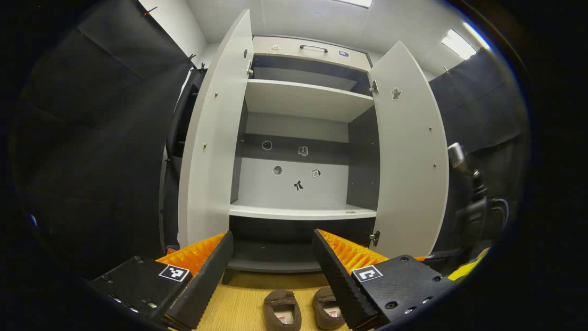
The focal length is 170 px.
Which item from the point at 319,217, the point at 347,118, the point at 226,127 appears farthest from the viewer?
the point at 347,118

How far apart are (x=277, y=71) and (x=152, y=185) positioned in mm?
1011

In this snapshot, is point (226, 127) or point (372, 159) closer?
point (226, 127)

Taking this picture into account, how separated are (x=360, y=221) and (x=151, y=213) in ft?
3.797

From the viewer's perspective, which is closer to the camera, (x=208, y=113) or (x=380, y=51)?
(x=208, y=113)

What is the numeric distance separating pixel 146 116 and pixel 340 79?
3.605 feet

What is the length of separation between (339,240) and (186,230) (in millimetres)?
187

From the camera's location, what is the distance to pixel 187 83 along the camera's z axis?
41.36 inches

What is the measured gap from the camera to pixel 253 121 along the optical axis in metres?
0.753

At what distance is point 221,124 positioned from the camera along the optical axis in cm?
30.9

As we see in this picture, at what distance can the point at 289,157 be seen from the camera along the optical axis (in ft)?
2.530

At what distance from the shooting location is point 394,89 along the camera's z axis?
0.438 m

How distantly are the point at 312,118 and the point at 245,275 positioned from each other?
0.832 m

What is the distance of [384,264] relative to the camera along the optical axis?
7.5 centimetres

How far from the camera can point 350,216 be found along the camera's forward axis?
49.2cm

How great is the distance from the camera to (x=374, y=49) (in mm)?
2063

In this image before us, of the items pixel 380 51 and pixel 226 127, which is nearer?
pixel 226 127

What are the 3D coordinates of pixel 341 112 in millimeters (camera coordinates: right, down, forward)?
(219, -268, 716)

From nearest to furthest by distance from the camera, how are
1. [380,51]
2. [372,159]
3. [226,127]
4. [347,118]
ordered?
1. [226,127]
2. [372,159]
3. [347,118]
4. [380,51]

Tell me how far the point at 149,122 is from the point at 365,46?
3255 mm

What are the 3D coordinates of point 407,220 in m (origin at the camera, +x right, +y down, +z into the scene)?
(0.318, 0.173, 0.374)

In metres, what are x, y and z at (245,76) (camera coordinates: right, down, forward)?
(-0.150, -0.323, 0.458)

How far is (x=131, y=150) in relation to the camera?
599 millimetres
